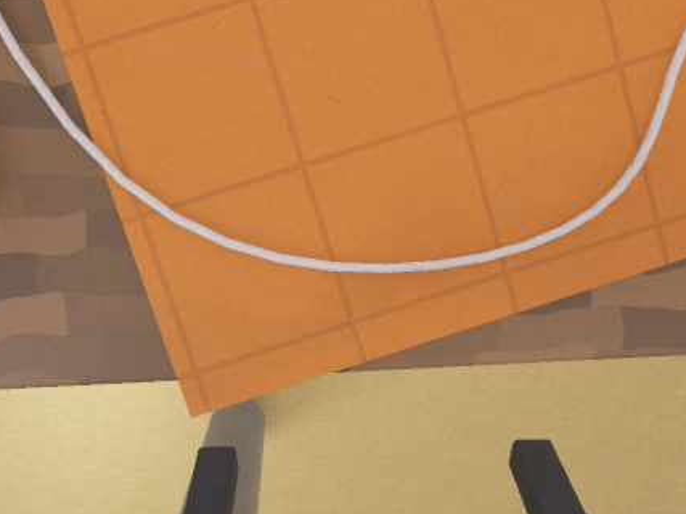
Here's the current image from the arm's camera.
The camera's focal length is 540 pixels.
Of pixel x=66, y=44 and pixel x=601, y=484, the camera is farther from pixel x=601, y=484.
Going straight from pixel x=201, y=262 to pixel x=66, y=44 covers 87mm.
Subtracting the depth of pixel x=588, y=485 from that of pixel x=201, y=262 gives -778mm.
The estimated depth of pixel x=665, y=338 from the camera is 216mm.
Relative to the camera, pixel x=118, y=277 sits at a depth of 191mm.
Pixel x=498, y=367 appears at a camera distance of 927mm.
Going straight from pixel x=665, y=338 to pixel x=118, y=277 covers 207mm.
